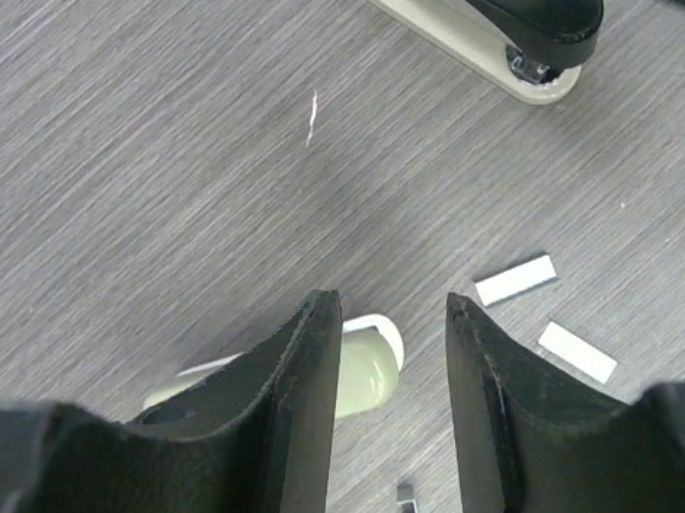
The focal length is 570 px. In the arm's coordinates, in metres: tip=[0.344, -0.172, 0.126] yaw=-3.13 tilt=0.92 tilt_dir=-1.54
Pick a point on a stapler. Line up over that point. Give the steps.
Stapler: at (506, 9)
Going straight down, the gripper lands at: (399, 285)
Error right in the image ≈ 0.040 m
Error up in the image ≈ 0.101 m
Image right, in the arm's axes = (cos(yaw), sin(yaw)) = (cos(-3.13), sin(-3.13)) = (-1.000, -0.012)
Image up, in the arm's axes = (-sin(yaw), cos(yaw)) = (0.012, -1.000)
Move = error right × image right + error up × image up = 0.040 × (-1.000, -0.012) + 0.101 × (0.012, -1.000) = (-0.039, -0.101) m
Goal = tip + move = (0.344, -0.172) + (-0.039, -0.101) = (0.305, -0.273) m
Distance to move = √((-0.039)² + (-0.101)²) = 0.108 m
Lined up already (within 0.02 m)? 0.108 ≥ 0.02, so no
